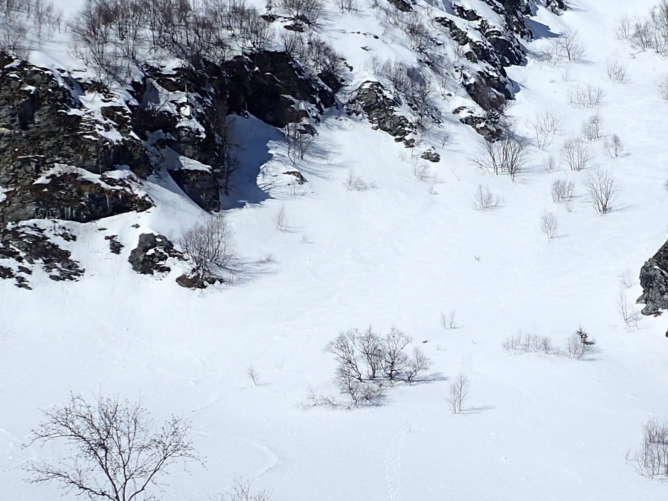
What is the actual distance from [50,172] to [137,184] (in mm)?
4236

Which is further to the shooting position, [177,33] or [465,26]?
[465,26]

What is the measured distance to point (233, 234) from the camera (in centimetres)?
4697

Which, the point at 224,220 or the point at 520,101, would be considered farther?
the point at 520,101

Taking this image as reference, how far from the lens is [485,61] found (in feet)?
228

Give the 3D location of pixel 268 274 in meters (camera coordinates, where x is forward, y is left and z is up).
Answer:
(43.79, 3.10, -1.32)

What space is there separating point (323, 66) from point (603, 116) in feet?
78.4

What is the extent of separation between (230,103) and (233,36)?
6.70m

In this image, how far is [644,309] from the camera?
35.4 metres

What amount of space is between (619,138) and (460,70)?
16.8 metres

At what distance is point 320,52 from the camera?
63388 mm

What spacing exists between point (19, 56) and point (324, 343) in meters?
29.0

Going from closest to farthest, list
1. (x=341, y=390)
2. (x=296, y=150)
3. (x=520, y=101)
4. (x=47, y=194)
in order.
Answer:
(x=341, y=390)
(x=47, y=194)
(x=296, y=150)
(x=520, y=101)

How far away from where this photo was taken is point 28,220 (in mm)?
45241

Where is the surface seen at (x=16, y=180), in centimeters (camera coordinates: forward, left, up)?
(4751, 1627, 385)

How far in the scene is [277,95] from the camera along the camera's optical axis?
59.7 m

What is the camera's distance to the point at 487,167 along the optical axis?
5431 cm

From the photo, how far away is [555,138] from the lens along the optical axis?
194ft

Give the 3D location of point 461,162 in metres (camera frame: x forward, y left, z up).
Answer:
(54.97, -9.56, 6.62)

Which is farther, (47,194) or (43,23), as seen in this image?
(43,23)

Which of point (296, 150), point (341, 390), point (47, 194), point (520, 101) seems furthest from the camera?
point (520, 101)

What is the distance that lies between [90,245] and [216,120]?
14832 millimetres

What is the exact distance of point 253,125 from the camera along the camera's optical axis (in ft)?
191
